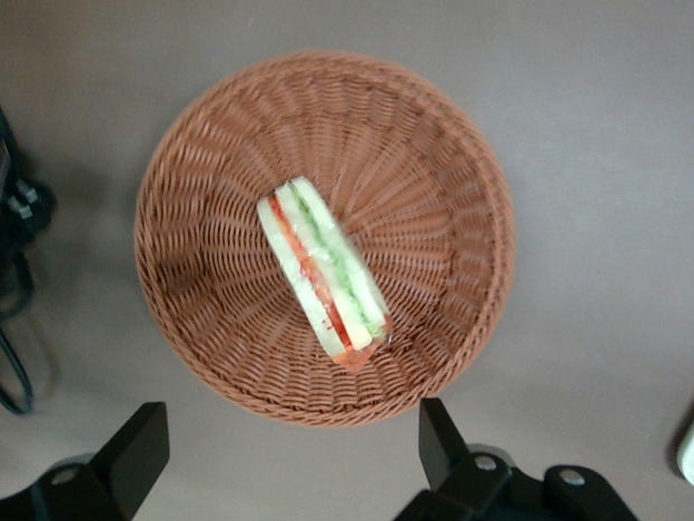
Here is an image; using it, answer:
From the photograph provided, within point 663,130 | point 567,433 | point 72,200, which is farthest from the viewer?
point 567,433

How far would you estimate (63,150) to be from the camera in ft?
1.23

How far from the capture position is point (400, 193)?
0.37 meters

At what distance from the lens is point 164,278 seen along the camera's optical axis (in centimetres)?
34.9

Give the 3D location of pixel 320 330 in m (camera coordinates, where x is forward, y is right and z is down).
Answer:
(0.280, -0.017, 0.045)

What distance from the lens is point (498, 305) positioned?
1.104 ft

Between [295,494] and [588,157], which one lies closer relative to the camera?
[588,157]

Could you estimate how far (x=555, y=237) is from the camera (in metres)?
0.38

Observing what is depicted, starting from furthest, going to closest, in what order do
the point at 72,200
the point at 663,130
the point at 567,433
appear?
the point at 567,433, the point at 72,200, the point at 663,130

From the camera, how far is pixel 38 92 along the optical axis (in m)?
0.37

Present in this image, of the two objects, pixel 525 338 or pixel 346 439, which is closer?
pixel 525 338

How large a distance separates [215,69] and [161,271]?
17.2cm

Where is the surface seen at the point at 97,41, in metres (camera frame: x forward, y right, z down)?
(0.357, -0.206, -0.180)

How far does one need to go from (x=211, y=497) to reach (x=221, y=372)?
175 millimetres

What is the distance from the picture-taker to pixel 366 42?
1.150 ft

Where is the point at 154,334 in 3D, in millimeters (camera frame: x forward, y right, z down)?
(410, -183, 70)

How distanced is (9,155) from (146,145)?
0.346ft

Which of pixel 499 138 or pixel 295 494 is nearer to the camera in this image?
pixel 499 138

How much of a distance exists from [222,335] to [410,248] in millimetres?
183

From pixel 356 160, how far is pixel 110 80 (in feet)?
0.71

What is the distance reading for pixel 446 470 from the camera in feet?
0.37

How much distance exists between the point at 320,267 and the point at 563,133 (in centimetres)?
23.7

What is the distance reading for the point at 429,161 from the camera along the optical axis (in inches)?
13.91
